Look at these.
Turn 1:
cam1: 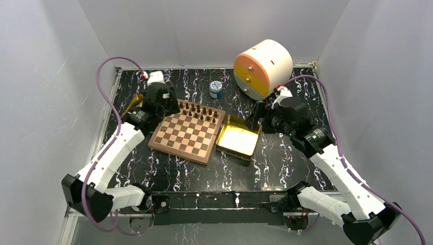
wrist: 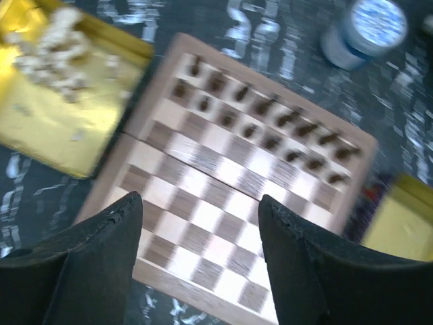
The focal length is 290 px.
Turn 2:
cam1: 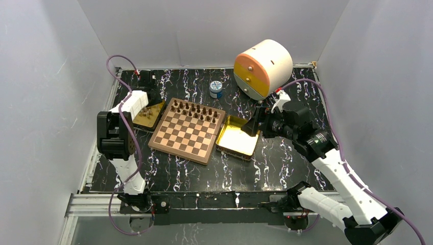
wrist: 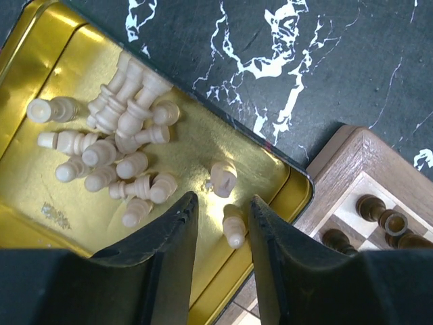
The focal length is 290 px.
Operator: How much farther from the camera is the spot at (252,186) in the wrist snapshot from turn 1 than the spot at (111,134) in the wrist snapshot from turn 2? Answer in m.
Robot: 0.164
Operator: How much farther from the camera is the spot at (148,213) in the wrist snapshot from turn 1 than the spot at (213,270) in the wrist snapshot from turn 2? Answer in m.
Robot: 0.117
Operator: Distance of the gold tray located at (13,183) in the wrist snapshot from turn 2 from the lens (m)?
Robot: 0.203
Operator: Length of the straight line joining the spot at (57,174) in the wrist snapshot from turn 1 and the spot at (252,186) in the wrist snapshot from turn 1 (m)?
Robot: 0.235
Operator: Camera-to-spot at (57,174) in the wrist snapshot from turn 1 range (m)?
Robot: 0.342
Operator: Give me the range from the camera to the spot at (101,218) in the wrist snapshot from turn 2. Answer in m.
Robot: 0.207
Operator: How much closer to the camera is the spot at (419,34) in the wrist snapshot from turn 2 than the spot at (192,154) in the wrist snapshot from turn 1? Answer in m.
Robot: 0.155
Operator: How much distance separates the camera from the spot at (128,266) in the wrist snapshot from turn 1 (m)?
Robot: 0.118
